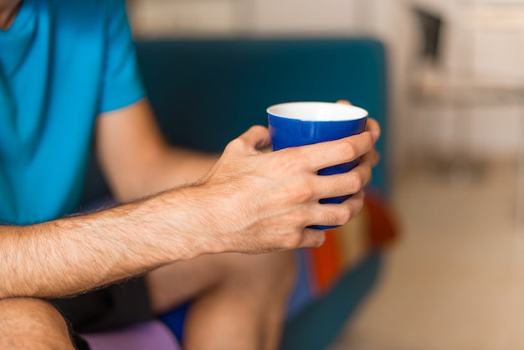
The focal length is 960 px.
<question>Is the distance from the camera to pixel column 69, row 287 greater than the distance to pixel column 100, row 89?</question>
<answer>no</answer>
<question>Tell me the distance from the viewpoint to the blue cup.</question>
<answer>79.8 centimetres</answer>
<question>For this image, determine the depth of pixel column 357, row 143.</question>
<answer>80.5 centimetres</answer>
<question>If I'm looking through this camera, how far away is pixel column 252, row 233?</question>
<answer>82.5 centimetres</answer>
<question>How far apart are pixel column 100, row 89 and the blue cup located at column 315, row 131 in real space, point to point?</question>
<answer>39.1 centimetres</answer>
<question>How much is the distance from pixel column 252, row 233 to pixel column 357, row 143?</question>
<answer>11.9 centimetres</answer>
